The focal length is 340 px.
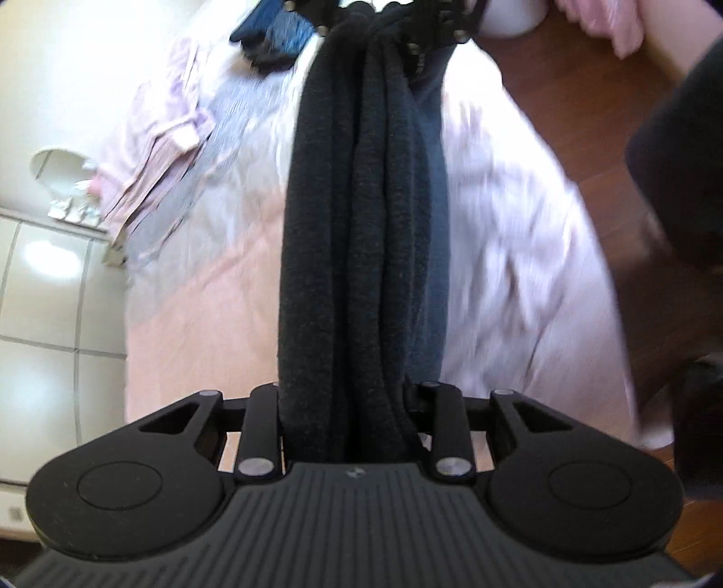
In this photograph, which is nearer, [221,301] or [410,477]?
[410,477]

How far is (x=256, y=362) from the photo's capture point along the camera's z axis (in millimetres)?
524

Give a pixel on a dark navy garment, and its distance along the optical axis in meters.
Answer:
(361, 235), 0.102 meters

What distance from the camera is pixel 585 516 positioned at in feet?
0.133

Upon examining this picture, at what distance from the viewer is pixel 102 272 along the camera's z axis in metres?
1.768

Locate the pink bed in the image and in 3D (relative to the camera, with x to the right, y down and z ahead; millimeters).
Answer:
(217, 289), at (-288, 4, 652)

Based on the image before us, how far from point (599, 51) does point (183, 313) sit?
1.438 meters

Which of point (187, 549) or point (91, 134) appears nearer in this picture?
point (187, 549)

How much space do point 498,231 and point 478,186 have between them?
0.053 meters

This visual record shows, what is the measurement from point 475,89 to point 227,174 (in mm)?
585

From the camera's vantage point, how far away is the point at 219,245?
26.95 inches

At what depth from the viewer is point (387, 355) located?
103 mm

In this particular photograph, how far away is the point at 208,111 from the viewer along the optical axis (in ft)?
2.687

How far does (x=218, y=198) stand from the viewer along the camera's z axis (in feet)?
2.392

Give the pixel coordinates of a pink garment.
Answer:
(153, 149)

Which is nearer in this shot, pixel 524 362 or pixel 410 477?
pixel 410 477

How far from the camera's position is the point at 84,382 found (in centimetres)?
147.4

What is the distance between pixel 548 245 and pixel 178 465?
290 mm

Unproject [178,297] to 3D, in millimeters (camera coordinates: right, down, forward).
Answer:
(-461, 26, 784)

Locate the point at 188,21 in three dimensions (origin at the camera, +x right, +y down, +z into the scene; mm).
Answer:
(-628, -986, 833)
